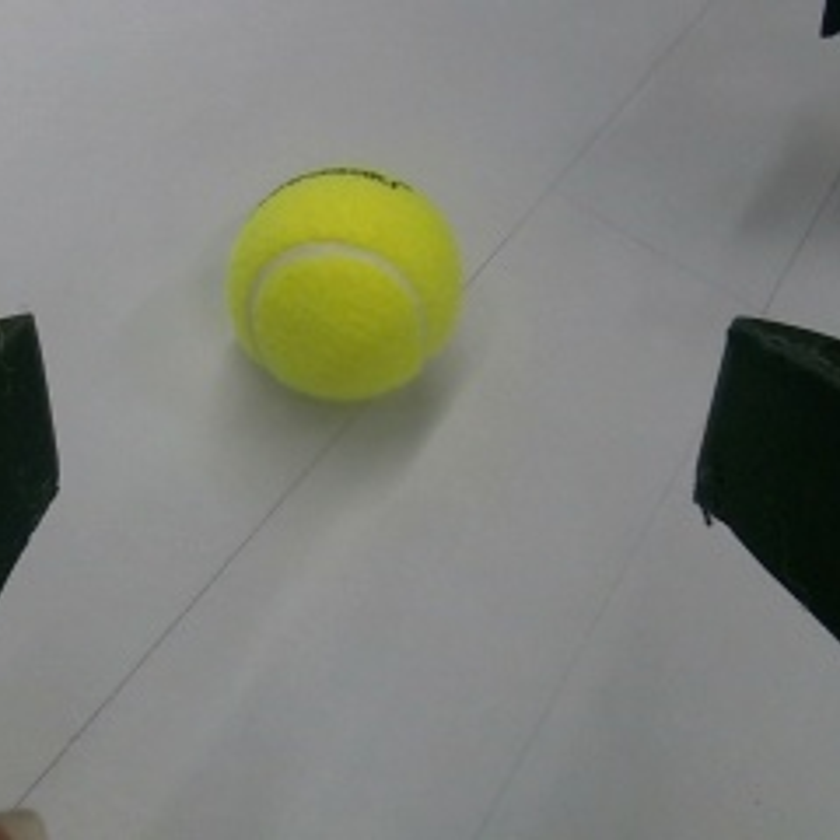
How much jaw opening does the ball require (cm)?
6.3 centimetres.

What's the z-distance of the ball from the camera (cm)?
19.2 centimetres.

